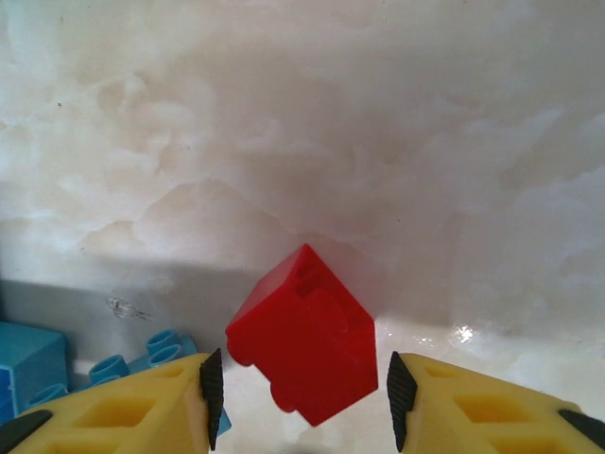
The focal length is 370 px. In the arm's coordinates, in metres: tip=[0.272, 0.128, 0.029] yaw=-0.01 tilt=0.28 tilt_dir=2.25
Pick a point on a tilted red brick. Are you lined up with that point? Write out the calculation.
Tilted red brick: pixel (302, 351)
Spot straight below the gripper: (305, 371)
Gap right in the picture ≈ 0.001 m
Gap up in the picture ≈ 0.009 m
Picture right, in the arm's axes = (cos(yaw), sin(yaw)) = (cos(-0.01), sin(-0.01)) = (1.000, -0.010)
Picture up, in the arm's axes = (-sin(yaw), cos(yaw)) = (0.010, 1.000)
Move = gap right × picture right + gap up × picture up = 0.001 × (1.000, -0.010) + 0.009 × (0.010, 1.000) = (0.001, 0.009) m
New position = tip + move = (0.272, 0.128) + (0.001, 0.009) = (0.273, 0.137) m
Length of the move = √(0.001² + 0.009²) = 0.009 m
Lined up (within 0.02 m)? 0.009 < 0.02, so yes
